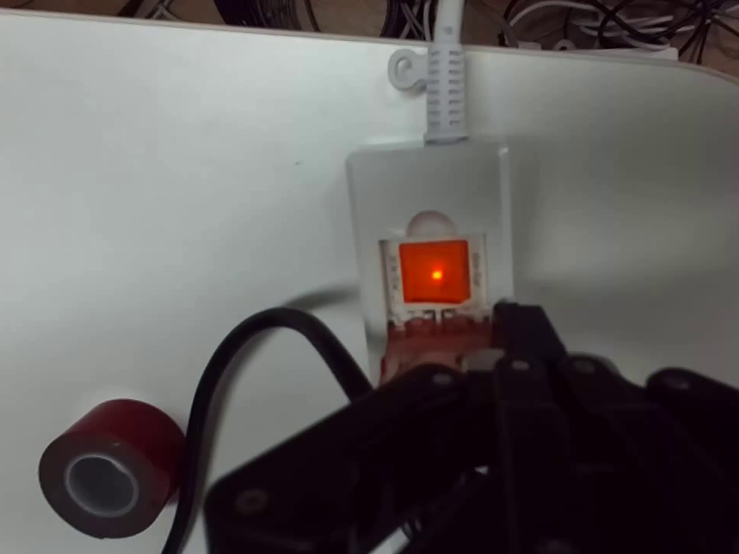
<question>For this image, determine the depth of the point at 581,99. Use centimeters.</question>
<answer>Estimated at 18.7 centimeters.</answer>
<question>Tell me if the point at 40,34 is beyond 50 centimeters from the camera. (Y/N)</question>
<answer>N</answer>
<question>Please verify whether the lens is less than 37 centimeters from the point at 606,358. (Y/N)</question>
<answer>Y</answer>
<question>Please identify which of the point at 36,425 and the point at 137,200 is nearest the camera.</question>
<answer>The point at 137,200, I think.</answer>
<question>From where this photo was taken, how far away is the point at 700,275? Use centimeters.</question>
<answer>Around 19.7 centimeters.</answer>
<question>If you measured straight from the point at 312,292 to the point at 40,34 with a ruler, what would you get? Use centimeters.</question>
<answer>Just about 13.1 centimeters.</answer>
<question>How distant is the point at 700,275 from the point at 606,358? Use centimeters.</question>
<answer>Roughly 4.6 centimeters.</answer>
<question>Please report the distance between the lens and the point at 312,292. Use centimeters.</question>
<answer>That's 22.2 centimeters.</answer>
